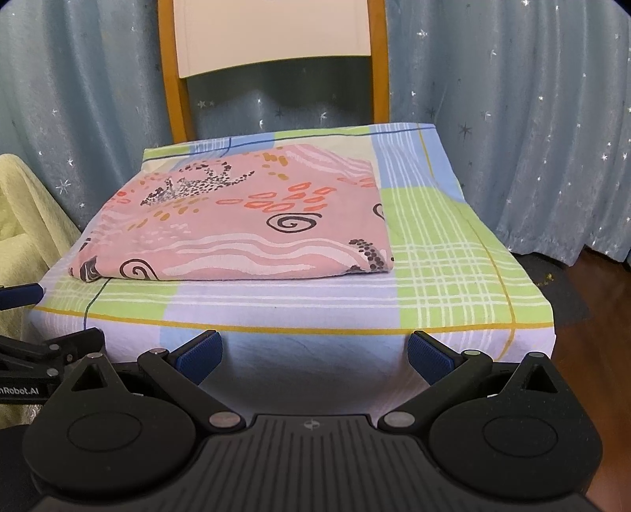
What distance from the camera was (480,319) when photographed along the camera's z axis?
0.152m

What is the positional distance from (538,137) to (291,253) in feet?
2.436

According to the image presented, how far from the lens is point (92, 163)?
46.2 centimetres

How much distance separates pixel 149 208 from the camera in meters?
0.246

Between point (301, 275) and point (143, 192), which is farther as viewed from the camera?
point (143, 192)

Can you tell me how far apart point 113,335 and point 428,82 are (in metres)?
0.643

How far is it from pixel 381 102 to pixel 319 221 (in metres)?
0.321

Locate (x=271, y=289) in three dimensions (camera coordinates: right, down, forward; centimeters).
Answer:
(-2.8, 1.1, 18.0)

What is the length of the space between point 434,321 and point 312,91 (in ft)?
1.641

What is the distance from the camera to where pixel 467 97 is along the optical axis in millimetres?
460

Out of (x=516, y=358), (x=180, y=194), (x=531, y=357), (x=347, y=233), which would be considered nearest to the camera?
(x=531, y=357)

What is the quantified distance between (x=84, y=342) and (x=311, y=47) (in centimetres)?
46.4

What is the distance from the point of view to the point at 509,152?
54.1cm

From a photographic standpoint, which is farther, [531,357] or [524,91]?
[524,91]

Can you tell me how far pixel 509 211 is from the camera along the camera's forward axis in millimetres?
668

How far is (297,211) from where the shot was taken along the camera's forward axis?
0.224 m

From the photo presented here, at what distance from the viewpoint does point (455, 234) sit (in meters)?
0.208

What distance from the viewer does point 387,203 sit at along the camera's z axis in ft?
0.816

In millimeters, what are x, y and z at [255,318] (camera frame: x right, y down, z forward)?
(-35, 27, 164)

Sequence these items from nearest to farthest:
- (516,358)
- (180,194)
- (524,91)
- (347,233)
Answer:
(516,358), (347,233), (180,194), (524,91)

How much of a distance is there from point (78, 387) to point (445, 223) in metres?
0.247

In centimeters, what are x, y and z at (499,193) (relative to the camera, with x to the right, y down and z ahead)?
(45.7, -19.7, 61.7)
